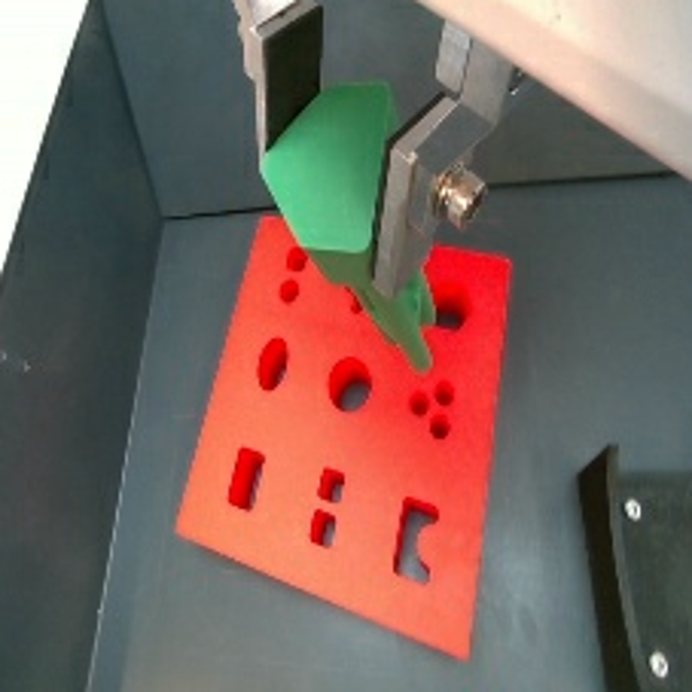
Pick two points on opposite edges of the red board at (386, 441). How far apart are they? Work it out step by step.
True size ≈ 22.7 cm
Edges: (208, 412), (488, 458)
Size in pixels = √((488 − 208)² + (458 − 412)²) = 284 px
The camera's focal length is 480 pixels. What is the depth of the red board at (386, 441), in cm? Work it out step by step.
Distance from the camera = focal length × true size ÷ size in pixels = 480 × 22.7 ÷ 284 = 38.4 cm
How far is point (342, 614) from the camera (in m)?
0.38
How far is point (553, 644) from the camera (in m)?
0.34
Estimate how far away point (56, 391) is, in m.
0.42
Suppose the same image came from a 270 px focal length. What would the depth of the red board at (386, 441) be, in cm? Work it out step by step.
Distance from the camera = focal length × true size ÷ size in pixels = 270 × 22.7 ÷ 284 = 21.6 cm
